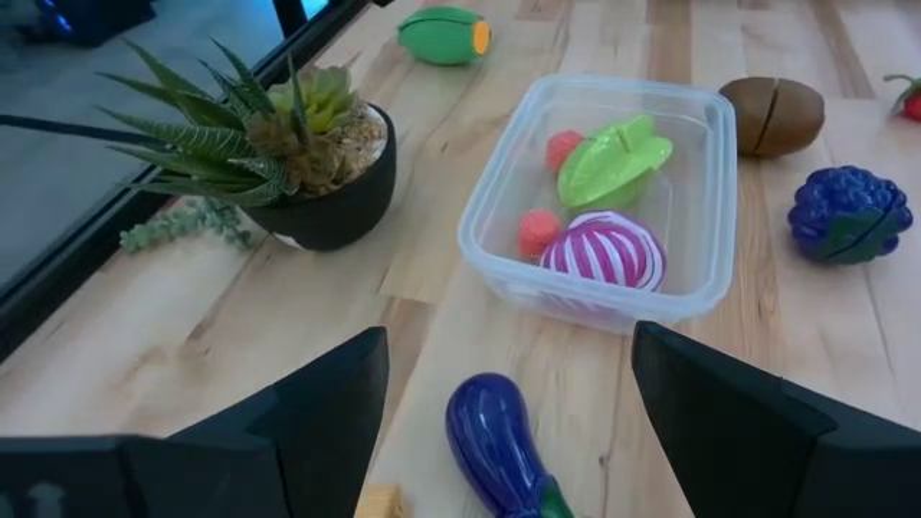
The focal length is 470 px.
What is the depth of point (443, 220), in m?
0.305
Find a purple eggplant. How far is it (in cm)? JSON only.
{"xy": [497, 458], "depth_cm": 17.9}
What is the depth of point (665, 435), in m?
0.092
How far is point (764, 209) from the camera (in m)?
0.289
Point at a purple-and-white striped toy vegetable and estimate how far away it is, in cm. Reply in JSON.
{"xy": [609, 251], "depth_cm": 22.0}
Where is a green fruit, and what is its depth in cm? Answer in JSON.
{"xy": [446, 35], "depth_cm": 40.9}
